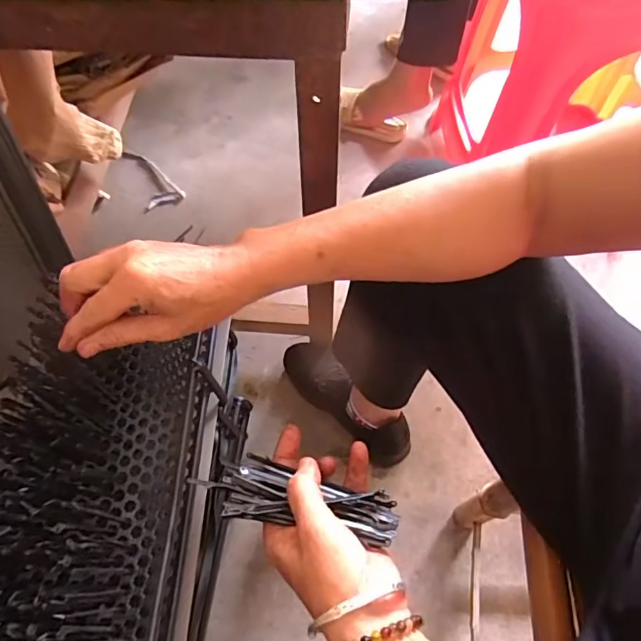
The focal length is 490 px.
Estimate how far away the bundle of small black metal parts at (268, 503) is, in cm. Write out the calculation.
Edge pixels: (191, 478), (398, 519)
Actual size ~ 14.3 cm
Size in pixels = sqrt((398 - 191)**2 + (519 - 478)**2) = 211 px
Distance from the camera = focal length * actual size / size in pixels = 490 * 14.3 / 211 = 33.2 cm
